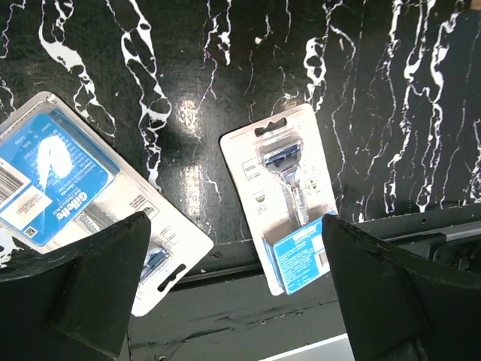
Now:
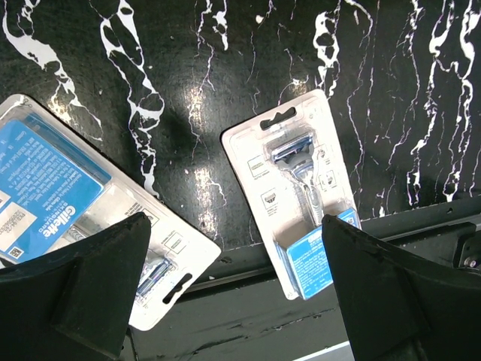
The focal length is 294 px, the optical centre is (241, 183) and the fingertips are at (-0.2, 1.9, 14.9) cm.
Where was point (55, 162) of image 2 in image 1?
[73, 152]
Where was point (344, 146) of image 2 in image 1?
[328, 155]
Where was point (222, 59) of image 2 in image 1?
[224, 72]
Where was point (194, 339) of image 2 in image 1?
[184, 328]
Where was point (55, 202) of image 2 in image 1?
[70, 188]
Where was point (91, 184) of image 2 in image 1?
[103, 174]
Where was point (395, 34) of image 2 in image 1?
[375, 60]
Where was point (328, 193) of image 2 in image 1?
[312, 197]
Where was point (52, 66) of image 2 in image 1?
[77, 69]
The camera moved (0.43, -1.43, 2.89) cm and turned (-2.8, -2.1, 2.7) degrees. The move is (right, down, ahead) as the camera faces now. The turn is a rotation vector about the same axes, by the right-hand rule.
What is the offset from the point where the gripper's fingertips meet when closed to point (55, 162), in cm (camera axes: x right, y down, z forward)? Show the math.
Same point in image 1: (73, 152)
Lens distortion: small
With the camera's turn undone = (73, 152) rotated by (2.8, 2.1, -2.7) degrees = (85, 146)
Shift in x = 85 − 55 = 30 px
Pixels from centre = 85 − 241 = -156 px
Depth = (focal length × move right − pixels from centre × move ahead) / shift = (294 × 0.43 − (-156) × 2.89) / 30 = (126.42 − (-450.84)) / 30 = 577.26 / 30 = 19.2 cm
Right of the camera ≈ -12.3 cm
Down from the camera ≈ -1.4 cm
Offset = (right, down, depth) − fingertips = (-12.3, -1.4, 19.2) − (-0.2, 1.9, 14.9) = (-12.1, -3.3, 4.3) cm
Between the fingers? no
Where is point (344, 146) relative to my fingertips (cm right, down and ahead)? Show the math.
Same point in image 1: (328, 155)
Lens distortion: small
With the camera's turn undone = (328, 155) rotated by (2.8, 2.1, -2.7) degrees = (339, 136)
Shift in y = 136 − 146 = -10 px
Pixels from centre = 136 − 183 = -47 px
Depth = (focal length × move down − pixels from centre × move ahead) / shift = (294 × (-1.43) − (-47) × 2.89) / (-10) = (-420.42 − (-135.83)) / (-10) = -284.59 / (-10) = 28.5 cm
Right of the camera = (x − centre x) × depth / focal length = (344 − 241) × 28.5 / 294 = 10.0 cm
Down from the camera = (y − centre y) × depth / focal length = (146 − 183) × 28.5 / 294 = -3.6 cm
Offset = (right, down, depth) − fingertips = (10.0, -3.6, 28.5) − (-0.2, 1.9, 14.9) = (10.2, -5.5, 13.6) cm
Between the fingers? no
